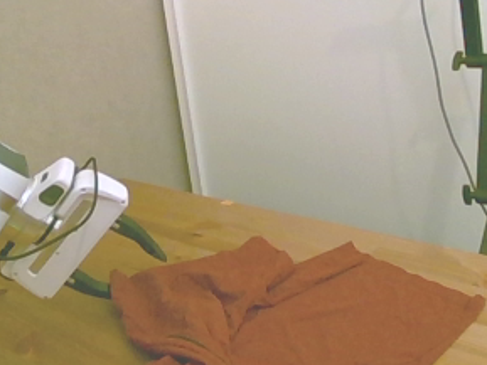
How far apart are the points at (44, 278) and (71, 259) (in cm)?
4.8
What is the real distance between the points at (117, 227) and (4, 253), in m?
0.158
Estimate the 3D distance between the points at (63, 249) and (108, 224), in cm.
7.2
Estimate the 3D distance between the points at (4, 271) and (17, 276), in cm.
2.6
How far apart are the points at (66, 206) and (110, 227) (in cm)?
7.3
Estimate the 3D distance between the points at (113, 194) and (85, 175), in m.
0.045
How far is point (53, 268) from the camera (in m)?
0.909
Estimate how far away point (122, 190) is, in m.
0.887
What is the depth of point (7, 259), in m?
0.913
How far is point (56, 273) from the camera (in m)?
0.912
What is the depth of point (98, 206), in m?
0.880
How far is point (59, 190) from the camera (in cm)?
84.9
